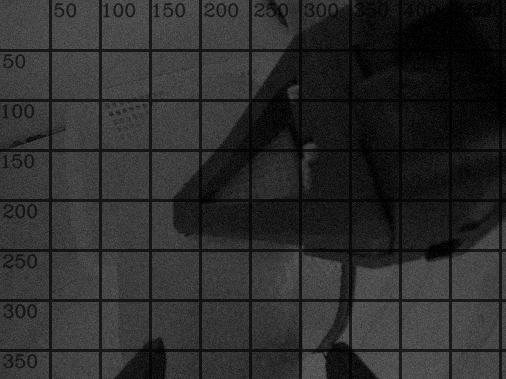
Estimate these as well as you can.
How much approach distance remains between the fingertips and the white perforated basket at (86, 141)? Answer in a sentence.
For the fingertips to be even with the white perforated basket at (86, 141), the arm must advance 0.317 m.
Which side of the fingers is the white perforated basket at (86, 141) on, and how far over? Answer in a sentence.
The arm's lateral step to align the jaws with the white perforated basket at (86, 141) is 0.237 m left.
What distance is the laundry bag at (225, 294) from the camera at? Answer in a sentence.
From where the picture was taken, the laundry bag at (225, 294) is about 0.107 m away.
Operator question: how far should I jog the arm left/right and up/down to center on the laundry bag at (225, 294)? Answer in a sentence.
The alignment correction needed for the laundry bag at (225, 294) in the end effector's frame is 0.010 m left and 0.011 m up.
